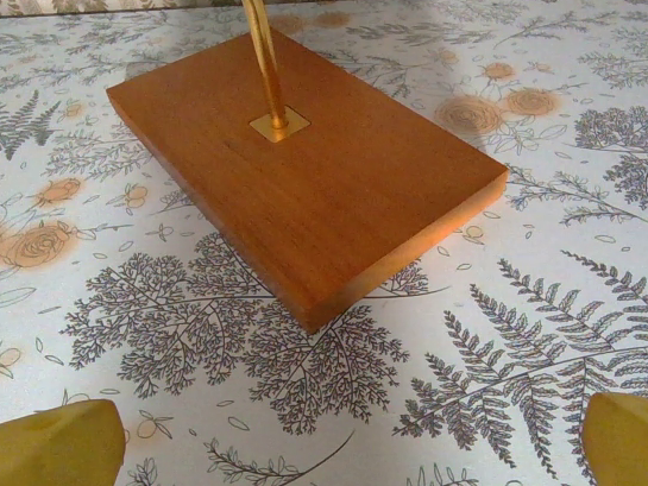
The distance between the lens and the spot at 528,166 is 0.24m.
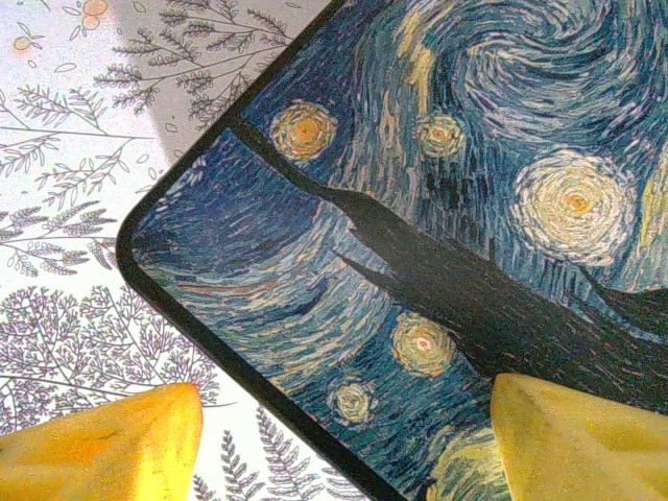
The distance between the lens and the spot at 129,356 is 0.18m.
